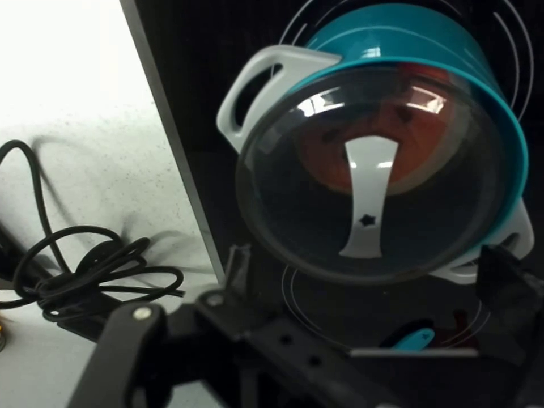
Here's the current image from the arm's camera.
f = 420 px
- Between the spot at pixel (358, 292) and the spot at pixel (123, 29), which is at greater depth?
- the spot at pixel (358, 292)
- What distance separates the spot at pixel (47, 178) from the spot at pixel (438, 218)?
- 33.0 centimeters
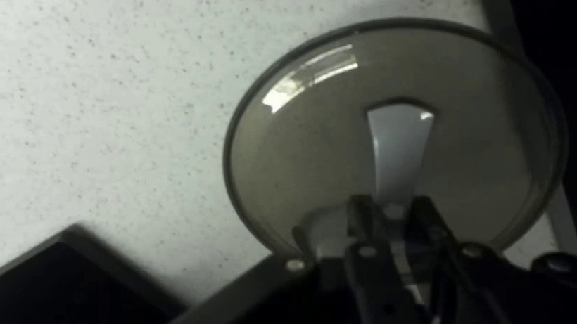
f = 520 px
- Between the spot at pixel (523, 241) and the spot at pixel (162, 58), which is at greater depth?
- the spot at pixel (523, 241)
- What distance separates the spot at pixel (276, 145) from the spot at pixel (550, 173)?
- 9.0 centimeters
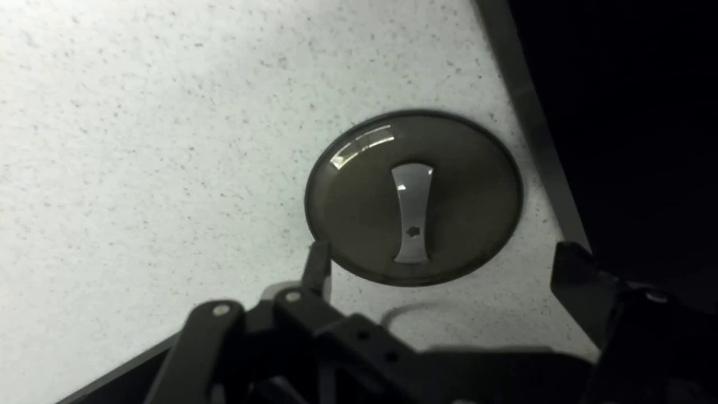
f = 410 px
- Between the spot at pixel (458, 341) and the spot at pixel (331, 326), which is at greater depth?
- the spot at pixel (458, 341)
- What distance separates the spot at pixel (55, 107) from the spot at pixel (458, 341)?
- 27.5 centimeters
